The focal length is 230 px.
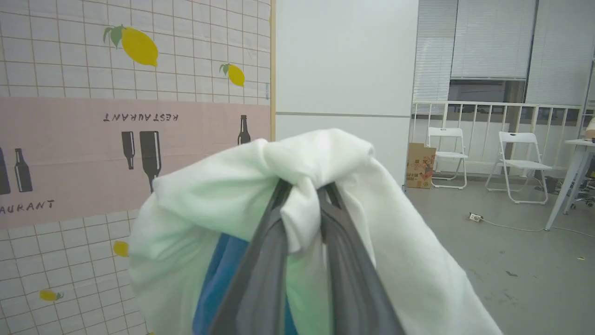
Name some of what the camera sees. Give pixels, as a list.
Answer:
- cardboard box [421, 165]

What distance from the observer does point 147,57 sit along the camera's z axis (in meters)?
0.43

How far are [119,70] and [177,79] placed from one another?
0.326ft

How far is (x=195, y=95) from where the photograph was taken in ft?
1.59

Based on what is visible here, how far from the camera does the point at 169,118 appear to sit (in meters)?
0.47

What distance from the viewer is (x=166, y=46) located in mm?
445

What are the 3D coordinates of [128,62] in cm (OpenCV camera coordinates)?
(-31.7, -18.2, 41.9)

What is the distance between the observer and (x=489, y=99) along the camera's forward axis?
282.8 centimetres

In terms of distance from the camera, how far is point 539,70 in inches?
100.49

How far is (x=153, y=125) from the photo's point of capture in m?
0.46

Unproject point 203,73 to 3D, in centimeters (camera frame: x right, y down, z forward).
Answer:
(-19.9, -18.4, 48.6)

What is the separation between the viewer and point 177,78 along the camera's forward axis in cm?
46.3

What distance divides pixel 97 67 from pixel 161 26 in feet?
0.46

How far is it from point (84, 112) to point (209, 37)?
27.6 cm
